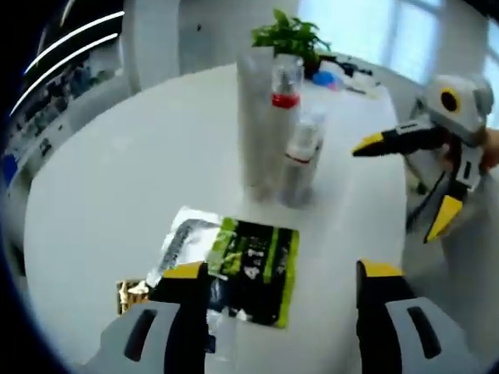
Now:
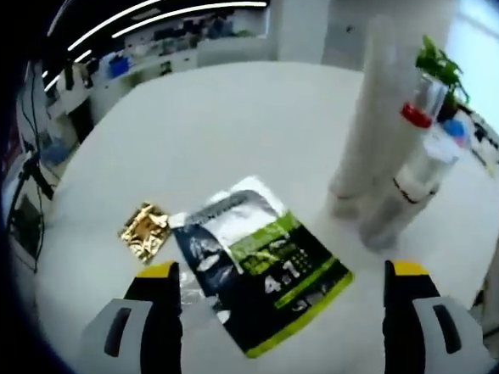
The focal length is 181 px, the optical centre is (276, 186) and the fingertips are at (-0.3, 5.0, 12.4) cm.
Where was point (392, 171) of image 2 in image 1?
[282, 148]
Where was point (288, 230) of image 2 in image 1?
[232, 230]
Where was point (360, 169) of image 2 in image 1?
[256, 160]
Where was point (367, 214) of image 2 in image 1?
[278, 185]
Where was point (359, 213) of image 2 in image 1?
[271, 188]
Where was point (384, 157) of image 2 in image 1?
[271, 141]
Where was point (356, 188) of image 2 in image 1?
[260, 173]
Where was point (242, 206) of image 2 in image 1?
[190, 235]
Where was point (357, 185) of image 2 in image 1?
[260, 171]
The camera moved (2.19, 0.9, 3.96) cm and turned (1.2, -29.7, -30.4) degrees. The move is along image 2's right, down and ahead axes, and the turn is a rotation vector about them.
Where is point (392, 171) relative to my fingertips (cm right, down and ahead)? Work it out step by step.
Same point in image 1: (282, 148)
Lens distortion: too large to triangulate
Depth ≈ 14.4 cm
Right of the camera ≈ 11.0 cm
Down from the camera ≈ -1.4 cm
Offset = (right, down, depth) - fingertips = (11.0, -1.4, 14.4) - (-0.3, 5.0, 12.4) = (11.3, -6.4, 2.0) cm
Between the fingers? no
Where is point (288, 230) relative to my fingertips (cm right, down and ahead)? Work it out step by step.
Same point in image 1: (232, 230)
Lens distortion: too large to triangulate
Depth ≈ 17.4 cm
Right of the camera = (x - centre x) × depth / focal length = (288 - 276) × 17.4 / 181 = 1.2 cm
Down from the camera = (y - centre y) × depth / focal length = (230 - 186) × 17.4 / 181 = 4.2 cm
Offset = (right, down, depth) - fingertips = (1.2, 4.2, 17.4) - (-0.3, 5.0, 12.4) = (1.5, -0.8, 5.0) cm
Between the fingers? no
